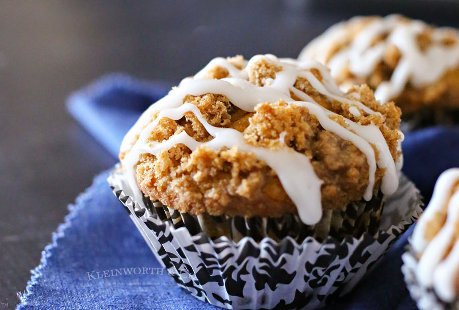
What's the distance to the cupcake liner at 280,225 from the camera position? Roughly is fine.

around 198 millimeters

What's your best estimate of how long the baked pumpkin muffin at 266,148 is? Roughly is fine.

around 74 millimeters

